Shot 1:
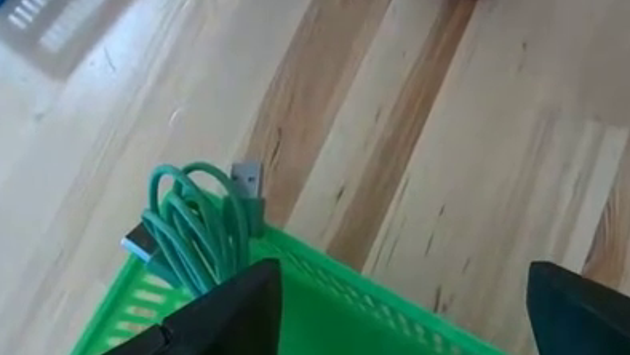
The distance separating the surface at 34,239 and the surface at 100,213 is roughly 0.039 meters.
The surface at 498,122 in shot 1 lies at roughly 0.238 meters from the camera.
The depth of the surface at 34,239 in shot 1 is 0.285 meters.
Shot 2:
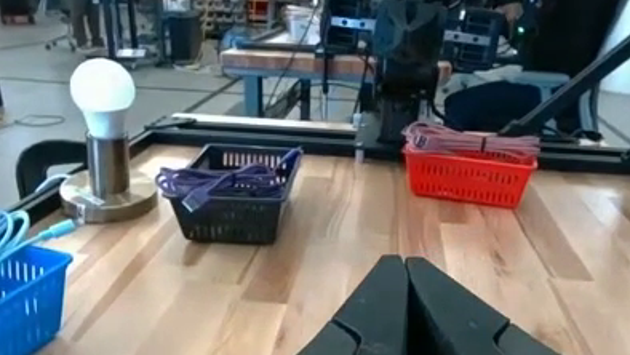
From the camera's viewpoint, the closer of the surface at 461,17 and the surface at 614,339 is the surface at 614,339.
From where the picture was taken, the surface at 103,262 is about 0.465 meters away.
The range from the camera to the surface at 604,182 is 0.691 meters.
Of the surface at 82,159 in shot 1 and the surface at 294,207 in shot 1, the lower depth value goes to the surface at 294,207 in shot 1.
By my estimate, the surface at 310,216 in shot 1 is 0.247 meters from the camera.
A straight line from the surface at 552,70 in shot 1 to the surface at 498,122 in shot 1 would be 0.036 meters long.
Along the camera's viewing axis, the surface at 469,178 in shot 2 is 0.602 meters out.
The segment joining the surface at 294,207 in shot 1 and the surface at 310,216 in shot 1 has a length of 0.010 meters.
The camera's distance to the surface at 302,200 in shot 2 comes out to 0.608 meters.
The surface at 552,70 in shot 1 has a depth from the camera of 0.239 meters.
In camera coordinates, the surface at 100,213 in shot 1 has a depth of 0.279 meters.
